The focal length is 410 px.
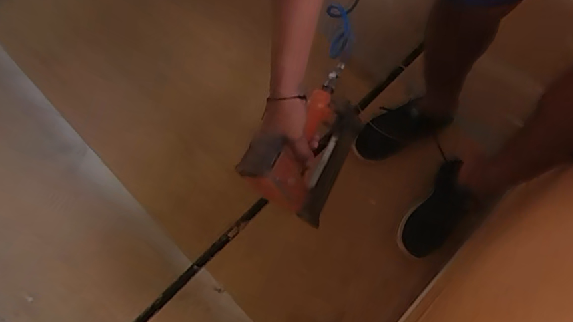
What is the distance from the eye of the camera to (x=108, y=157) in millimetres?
981

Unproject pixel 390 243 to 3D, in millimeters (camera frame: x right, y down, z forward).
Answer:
(230, 183, 905)

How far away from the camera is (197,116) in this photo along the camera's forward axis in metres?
1.259

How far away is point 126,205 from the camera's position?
1.135 metres

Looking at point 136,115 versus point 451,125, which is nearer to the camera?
point 451,125

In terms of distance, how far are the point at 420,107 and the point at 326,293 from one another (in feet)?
1.531

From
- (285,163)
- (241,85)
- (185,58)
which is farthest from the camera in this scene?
(241,85)

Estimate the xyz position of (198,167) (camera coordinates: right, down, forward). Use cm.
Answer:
(-27.1, 2.0, 127.0)

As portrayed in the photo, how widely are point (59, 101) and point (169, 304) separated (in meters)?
0.495

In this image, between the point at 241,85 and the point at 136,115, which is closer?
the point at 136,115

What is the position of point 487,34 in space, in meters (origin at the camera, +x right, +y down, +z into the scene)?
(0.337, -0.212, 0.688)

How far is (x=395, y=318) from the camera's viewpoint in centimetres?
82.8

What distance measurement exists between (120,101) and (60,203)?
11.16 inches

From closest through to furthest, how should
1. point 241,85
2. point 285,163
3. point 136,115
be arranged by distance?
point 285,163 → point 136,115 → point 241,85

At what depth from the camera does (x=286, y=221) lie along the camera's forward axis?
0.928m

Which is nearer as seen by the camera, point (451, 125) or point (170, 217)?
point (451, 125)

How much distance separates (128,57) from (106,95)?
0.153 metres

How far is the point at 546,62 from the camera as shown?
3.182 ft

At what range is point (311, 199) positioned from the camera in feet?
2.079

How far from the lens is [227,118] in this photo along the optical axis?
135.4 cm

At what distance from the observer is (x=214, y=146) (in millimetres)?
1322

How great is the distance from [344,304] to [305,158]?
41.2cm

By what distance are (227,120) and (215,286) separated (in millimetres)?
634
